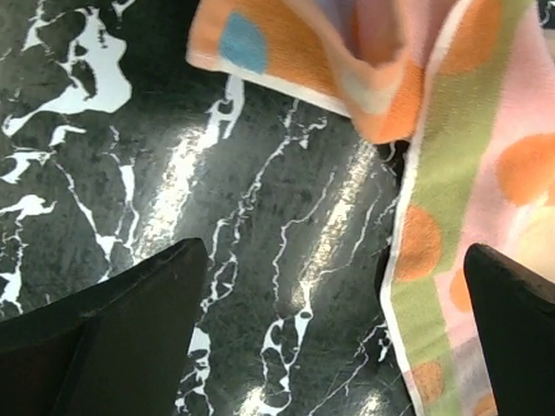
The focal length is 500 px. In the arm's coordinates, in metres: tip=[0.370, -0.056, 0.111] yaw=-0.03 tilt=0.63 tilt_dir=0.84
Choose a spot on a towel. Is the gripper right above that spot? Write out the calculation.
Towel: at (434, 54)
Spot straight below the gripper: (247, 153)
Gap right in the image ≈ 0.080 m
Gap up in the image ≈ 0.045 m
Image right, in the arm's axes = (cos(yaw), sin(yaw)) = (cos(-0.03), sin(-0.03)) = (1.000, -0.030)
Image up, in the arm's axes = (-sin(yaw), cos(yaw)) = (0.030, 1.000)
Move = gap right × image right + gap up × image up = 0.080 × (1.000, -0.030) + 0.045 × (0.030, 1.000) = (0.081, 0.043) m
New position = tip + move = (0.370, -0.056) + (0.081, 0.043) = (0.451, -0.013) m
Distance to move = √(0.081² + 0.043²) = 0.092 m
Lined up (within 0.02 m)? 0.092 ≥ 0.02, so no
